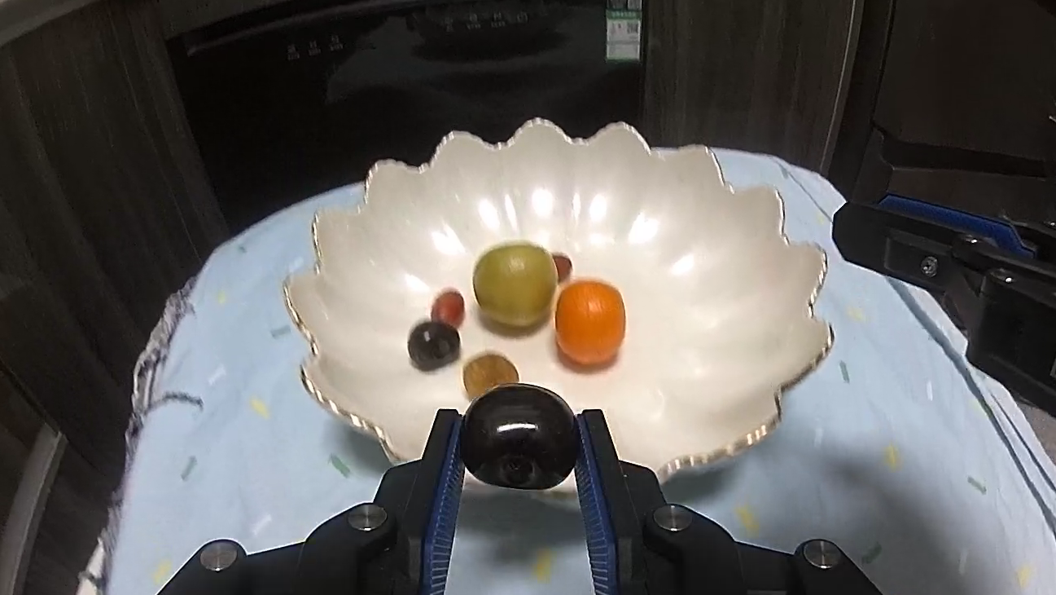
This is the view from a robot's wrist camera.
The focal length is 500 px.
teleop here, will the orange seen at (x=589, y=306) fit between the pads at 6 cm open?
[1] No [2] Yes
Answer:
[2]
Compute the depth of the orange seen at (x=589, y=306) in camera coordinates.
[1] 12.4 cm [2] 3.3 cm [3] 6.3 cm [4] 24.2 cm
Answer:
[4]
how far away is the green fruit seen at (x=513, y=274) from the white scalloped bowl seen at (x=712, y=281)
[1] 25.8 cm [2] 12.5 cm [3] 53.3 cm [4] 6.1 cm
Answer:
[2]
